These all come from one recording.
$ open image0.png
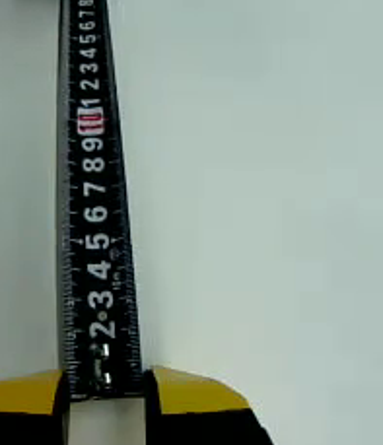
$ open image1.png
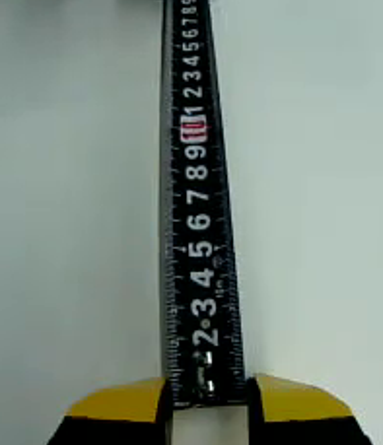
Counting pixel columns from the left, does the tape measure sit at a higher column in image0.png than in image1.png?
no
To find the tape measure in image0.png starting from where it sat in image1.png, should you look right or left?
left
